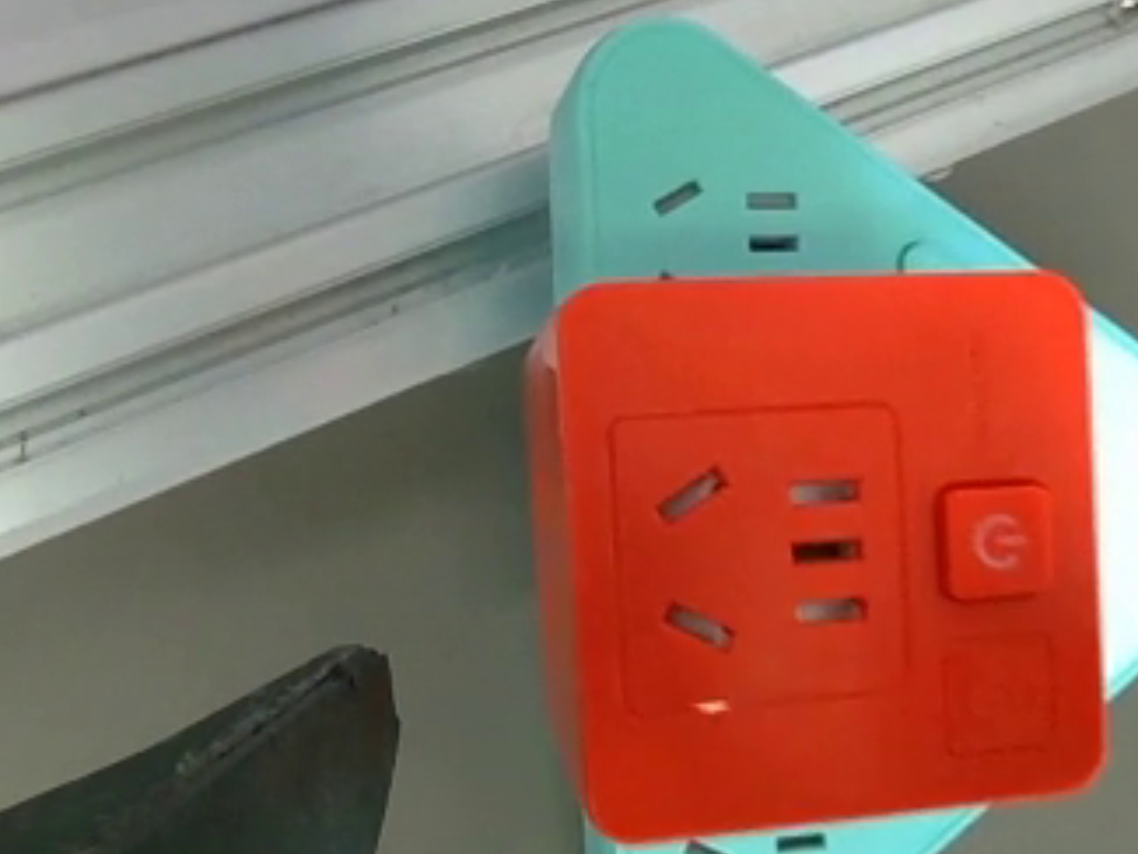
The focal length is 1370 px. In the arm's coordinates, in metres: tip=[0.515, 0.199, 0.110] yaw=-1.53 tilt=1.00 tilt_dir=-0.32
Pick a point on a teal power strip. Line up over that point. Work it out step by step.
Teal power strip: at (691, 159)
Spot straight below the gripper: (782, 678)
Gap right in the image ≈ 0.008 m (measured in the arm's xy plane; from this camera angle, the point appears left of the landing spot)
Gap up in the image ≈ 0.069 m
Image right, in the arm's axes = (cos(yaw), sin(yaw)) = (cos(-1.53), sin(-1.53)) = (0.041, -0.999)
Image up, in the arm's axes = (-sin(yaw), cos(yaw)) = (0.999, 0.041)
Move = gap right × image right + gap up × image up = 0.008 × (0.041, -0.999) + 0.069 × (0.999, 0.041) = (0.069, -0.005) m
Goal = tip + move = (0.515, 0.199) + (0.069, -0.005) = (0.584, 0.194) m
Length of the move = √(0.069² + (-0.005)²) = 0.069 m
Lined up to begin with (within 0.02 m)? 0.069 ≥ 0.02, so no
